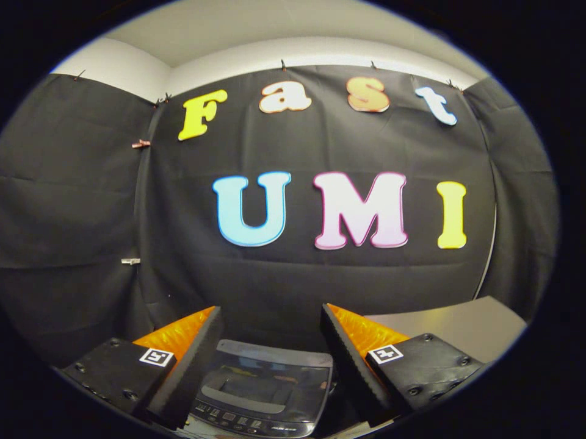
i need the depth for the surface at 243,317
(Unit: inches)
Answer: approximately 29.2 inches
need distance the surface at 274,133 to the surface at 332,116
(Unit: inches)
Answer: approximately 10.3 inches
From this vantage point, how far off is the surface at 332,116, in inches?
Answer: approximately 28.7 inches
